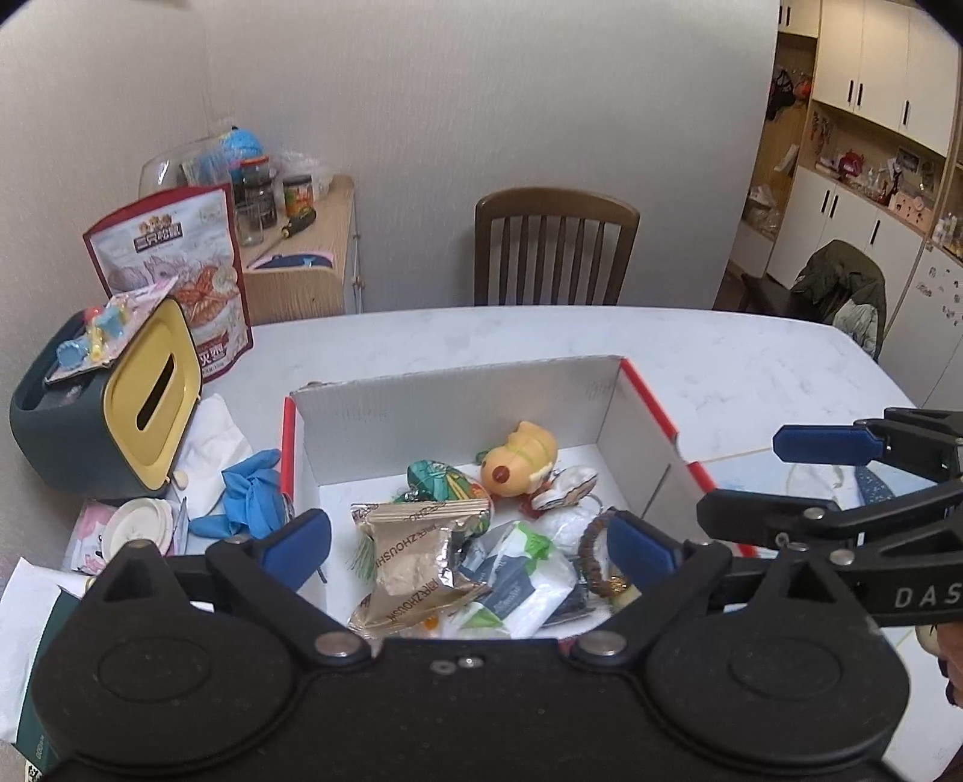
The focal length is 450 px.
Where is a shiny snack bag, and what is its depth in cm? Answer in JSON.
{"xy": [419, 539], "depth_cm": 27.8}
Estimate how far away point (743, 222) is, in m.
2.456
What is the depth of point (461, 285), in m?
1.293
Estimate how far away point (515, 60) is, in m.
0.866
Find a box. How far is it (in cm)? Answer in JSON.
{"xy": [352, 438], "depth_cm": 36.7}
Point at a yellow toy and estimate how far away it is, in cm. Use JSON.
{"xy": [516, 468], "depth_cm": 35.2}
